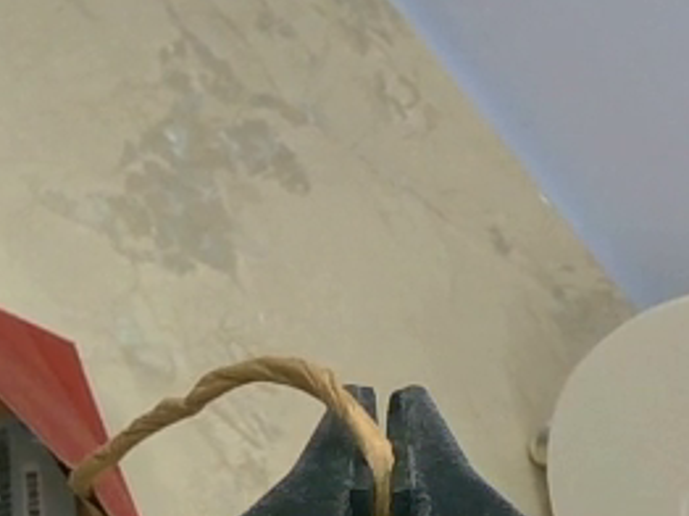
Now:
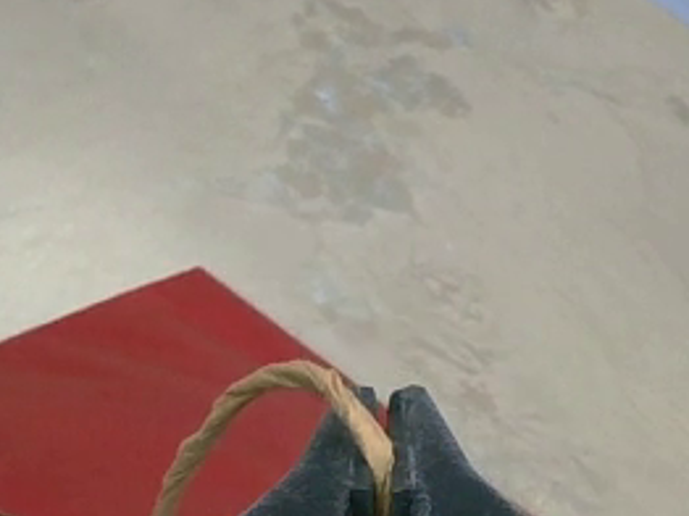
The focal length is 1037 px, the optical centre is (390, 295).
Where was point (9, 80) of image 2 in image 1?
out of view
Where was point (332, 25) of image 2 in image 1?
[197, 70]
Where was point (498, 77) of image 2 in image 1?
[342, 165]
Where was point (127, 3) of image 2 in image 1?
out of view
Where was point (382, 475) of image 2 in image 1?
on the gripper
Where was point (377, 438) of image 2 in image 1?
on the gripper
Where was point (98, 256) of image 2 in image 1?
out of view
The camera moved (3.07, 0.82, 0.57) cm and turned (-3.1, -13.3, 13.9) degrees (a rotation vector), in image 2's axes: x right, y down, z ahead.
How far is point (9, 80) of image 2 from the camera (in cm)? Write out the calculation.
Same point in image 1: out of view, so can't triangulate
Depth ≈ 57.5 cm
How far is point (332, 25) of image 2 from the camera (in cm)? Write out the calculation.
Same point in image 1: (197, 70)
Lens distortion: small
With the camera's turn undone = (197, 70) rotated by (3.1, 13.3, -13.9) degrees = (382, 40)
Parallax in x = 382 − 332 = 50 px
Pixels from centre = 382 − 390 = -8 px
Depth = (focal length × move right − pixels from centre × move ahead) ÷ parallax = (1037 × 3.07 − (-8) × 0.57) ÷ 50 = (3183.59 − (-4.56)) ÷ 50 = 3188.15 ÷ 50 = 63.8 cm
